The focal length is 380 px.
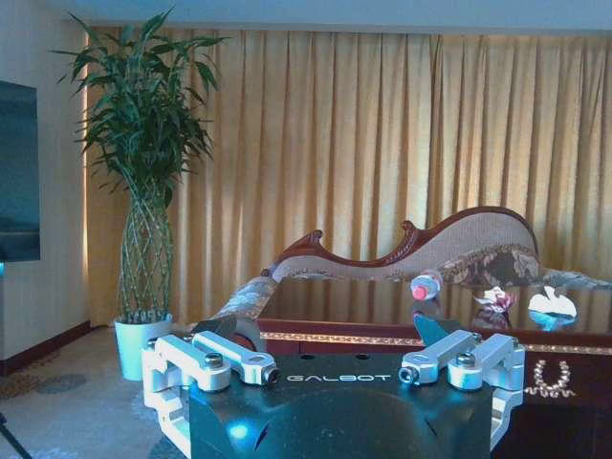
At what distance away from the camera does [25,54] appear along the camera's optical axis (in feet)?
7.500

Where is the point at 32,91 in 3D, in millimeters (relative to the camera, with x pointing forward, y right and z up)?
(2047, -1510, 777)

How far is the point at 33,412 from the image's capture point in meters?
1.838

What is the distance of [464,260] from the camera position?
6.899ft

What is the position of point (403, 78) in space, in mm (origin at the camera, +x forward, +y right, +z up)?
(2806, 708, 1153)

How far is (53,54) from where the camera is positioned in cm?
250.2

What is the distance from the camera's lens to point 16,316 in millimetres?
2265

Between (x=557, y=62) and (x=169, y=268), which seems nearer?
(x=169, y=268)

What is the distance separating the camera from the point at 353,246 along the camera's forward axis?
2891 mm

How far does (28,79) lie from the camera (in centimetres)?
230.9

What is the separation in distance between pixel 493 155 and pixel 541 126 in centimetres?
41.2

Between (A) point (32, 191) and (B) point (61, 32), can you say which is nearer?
(A) point (32, 191)

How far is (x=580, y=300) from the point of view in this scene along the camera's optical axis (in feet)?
3.254

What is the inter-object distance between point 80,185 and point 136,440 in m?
1.990

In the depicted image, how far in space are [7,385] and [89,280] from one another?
3.210 ft

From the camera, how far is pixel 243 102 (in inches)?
112.33

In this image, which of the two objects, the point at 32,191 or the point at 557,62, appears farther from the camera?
the point at 557,62

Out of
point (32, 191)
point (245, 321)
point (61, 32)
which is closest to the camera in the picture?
point (245, 321)

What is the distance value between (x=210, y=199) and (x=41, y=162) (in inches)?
43.88

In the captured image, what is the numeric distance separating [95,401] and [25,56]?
2.079 metres

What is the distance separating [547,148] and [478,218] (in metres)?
1.066

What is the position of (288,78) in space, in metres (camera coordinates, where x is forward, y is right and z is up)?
(2.835, -0.151, 1.164)

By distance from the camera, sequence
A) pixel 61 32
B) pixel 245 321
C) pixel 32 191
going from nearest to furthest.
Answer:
pixel 245 321, pixel 32 191, pixel 61 32
